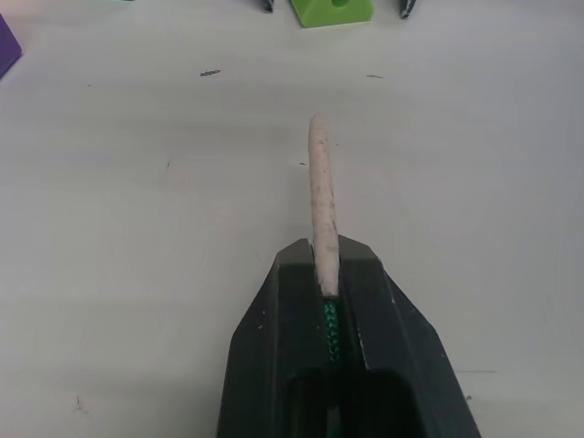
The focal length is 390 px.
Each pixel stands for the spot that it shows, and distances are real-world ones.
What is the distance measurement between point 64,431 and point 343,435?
0.193ft

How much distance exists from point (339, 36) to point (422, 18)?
41mm

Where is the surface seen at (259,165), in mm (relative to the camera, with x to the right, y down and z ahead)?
(-10, -17, 120)

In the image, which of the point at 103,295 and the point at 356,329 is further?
the point at 103,295

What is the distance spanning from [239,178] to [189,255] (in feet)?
0.094

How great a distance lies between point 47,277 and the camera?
0.322 feet

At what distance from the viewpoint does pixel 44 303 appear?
0.310 feet

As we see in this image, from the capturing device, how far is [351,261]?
0.076 m

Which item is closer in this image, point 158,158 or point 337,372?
point 337,372

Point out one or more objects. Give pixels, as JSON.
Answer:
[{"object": "lace", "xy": [324, 199]}]

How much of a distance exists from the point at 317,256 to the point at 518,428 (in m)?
0.057

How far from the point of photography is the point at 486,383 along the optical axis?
0.288ft

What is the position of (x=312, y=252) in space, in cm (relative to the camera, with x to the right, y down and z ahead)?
(0.4, 0.7, 8.1)

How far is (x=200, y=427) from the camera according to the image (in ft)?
0.266

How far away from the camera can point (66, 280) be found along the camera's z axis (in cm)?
9.8

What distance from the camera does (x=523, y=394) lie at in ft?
0.286

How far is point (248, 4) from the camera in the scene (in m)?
0.173

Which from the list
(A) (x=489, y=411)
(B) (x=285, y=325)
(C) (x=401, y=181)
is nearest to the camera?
(B) (x=285, y=325)
